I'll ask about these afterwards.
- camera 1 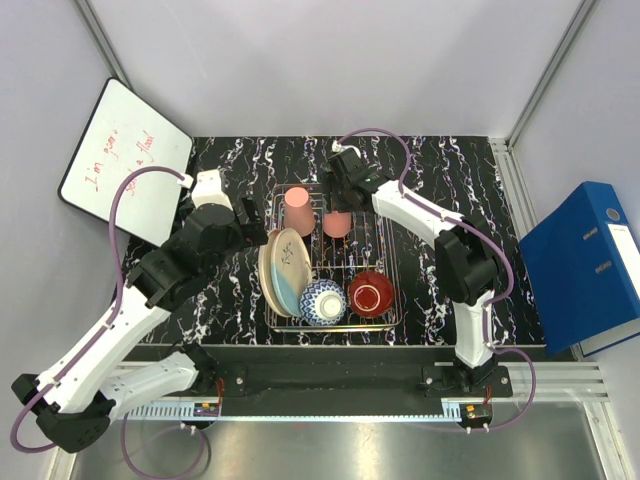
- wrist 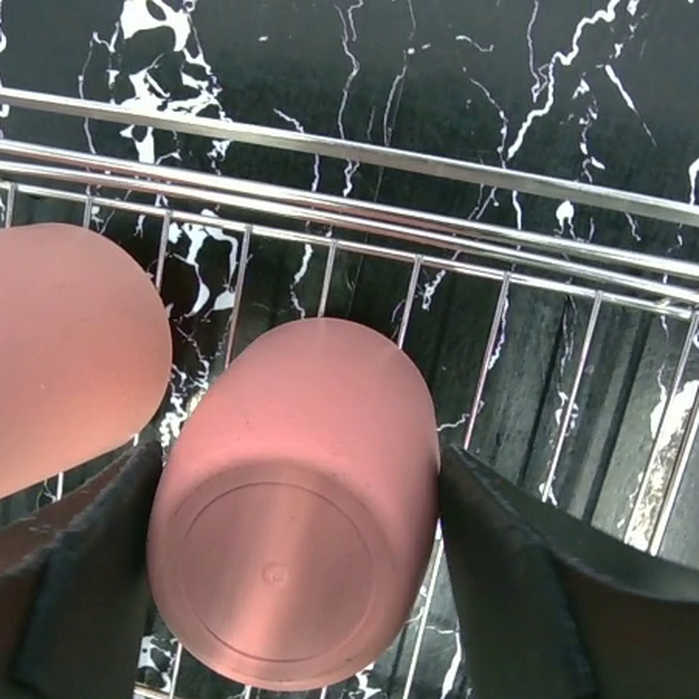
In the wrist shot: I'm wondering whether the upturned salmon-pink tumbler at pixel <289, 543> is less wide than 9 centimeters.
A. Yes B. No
A. Yes
